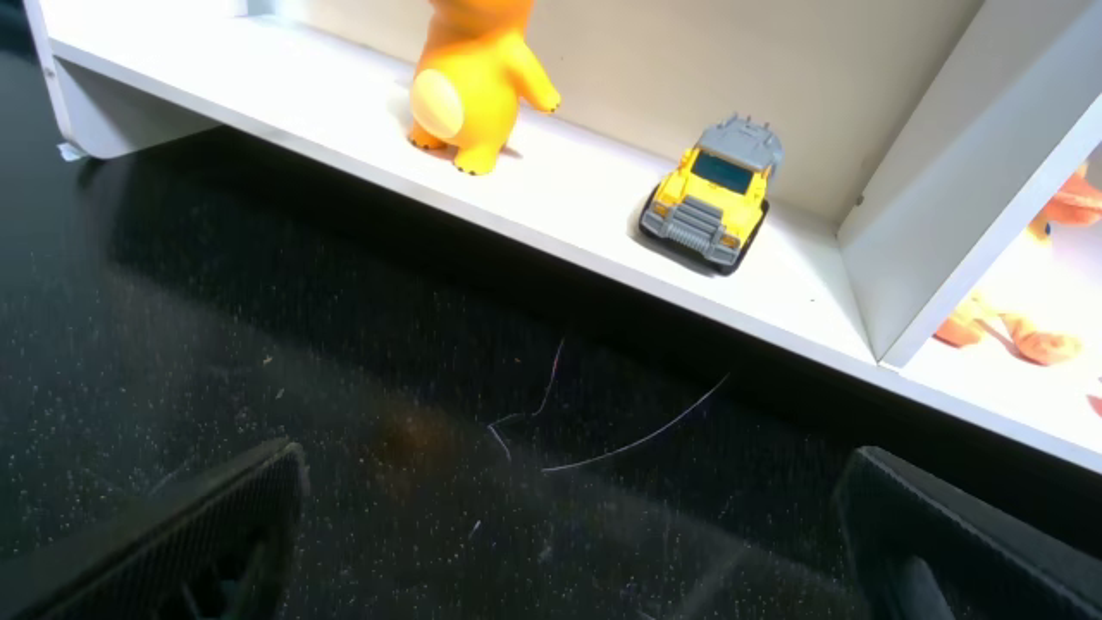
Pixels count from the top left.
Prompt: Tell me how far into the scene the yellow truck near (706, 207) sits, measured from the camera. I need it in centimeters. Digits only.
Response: 30

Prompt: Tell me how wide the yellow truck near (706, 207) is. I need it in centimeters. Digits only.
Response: 5

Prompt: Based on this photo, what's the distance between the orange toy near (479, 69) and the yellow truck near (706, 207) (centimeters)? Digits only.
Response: 15

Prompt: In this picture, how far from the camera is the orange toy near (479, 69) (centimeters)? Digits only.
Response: 31

